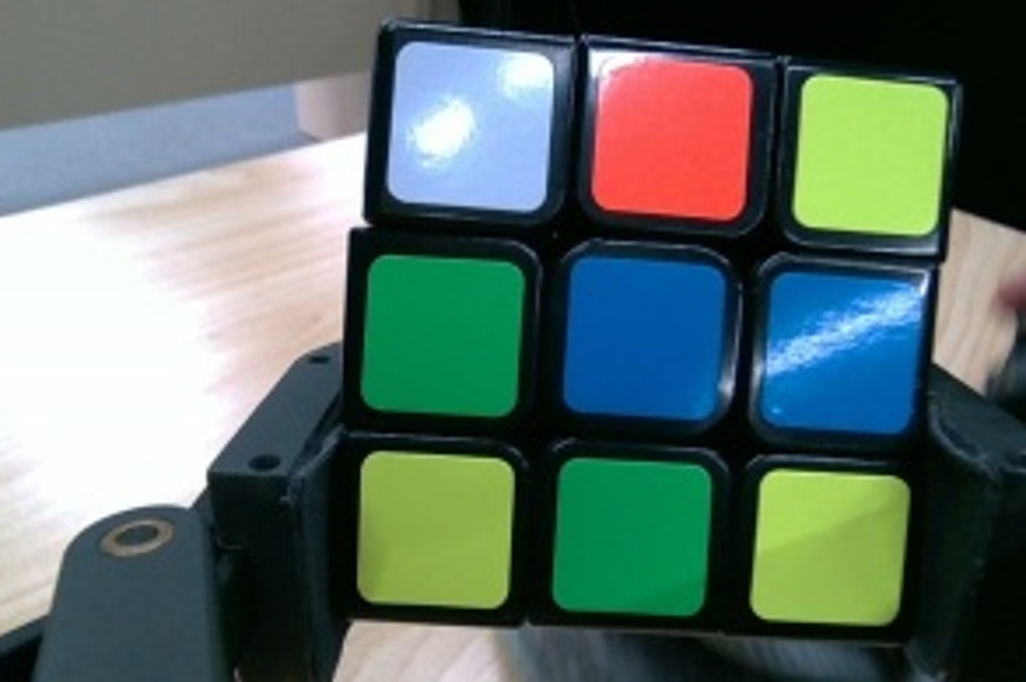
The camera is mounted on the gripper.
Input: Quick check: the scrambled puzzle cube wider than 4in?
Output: no
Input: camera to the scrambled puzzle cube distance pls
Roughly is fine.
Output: 3in
